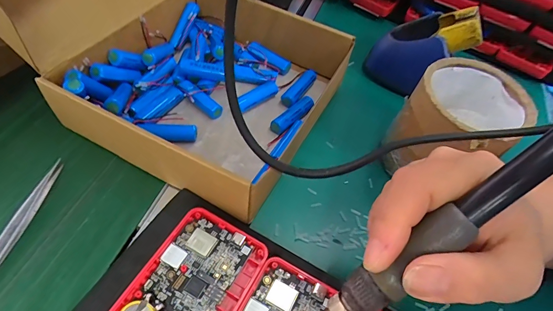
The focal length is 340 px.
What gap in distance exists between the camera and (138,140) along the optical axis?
0.239 meters

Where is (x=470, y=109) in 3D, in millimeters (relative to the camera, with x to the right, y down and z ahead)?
(170, -40, 301)

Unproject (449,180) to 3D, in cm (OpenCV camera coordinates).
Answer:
(7.1, 1.0, 14.2)

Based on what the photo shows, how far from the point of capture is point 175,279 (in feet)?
0.699

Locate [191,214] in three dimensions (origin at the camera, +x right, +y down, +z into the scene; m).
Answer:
(-0.059, 0.040, 0.237)

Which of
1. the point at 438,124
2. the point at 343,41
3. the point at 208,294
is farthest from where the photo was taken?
the point at 343,41

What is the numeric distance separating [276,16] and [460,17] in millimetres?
181

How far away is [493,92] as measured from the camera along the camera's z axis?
284 mm

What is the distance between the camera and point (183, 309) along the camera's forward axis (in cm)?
20.4

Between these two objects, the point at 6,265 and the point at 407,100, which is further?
the point at 407,100

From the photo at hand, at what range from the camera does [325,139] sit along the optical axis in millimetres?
329

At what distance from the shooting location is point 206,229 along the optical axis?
0.236 m

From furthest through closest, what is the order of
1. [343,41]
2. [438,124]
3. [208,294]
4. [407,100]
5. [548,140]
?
1. [343,41]
2. [407,100]
3. [438,124]
4. [208,294]
5. [548,140]

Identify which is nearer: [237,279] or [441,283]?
[441,283]

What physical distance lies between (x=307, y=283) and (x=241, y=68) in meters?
0.221

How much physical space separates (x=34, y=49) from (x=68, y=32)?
0.032m

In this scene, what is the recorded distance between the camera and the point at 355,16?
0.495 metres

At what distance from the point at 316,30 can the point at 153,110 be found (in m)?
0.174

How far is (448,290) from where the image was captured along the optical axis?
5.21 inches

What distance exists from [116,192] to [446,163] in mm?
231

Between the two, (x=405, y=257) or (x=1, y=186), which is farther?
(x=1, y=186)

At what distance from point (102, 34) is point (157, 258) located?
0.663ft

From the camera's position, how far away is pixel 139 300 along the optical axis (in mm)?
201
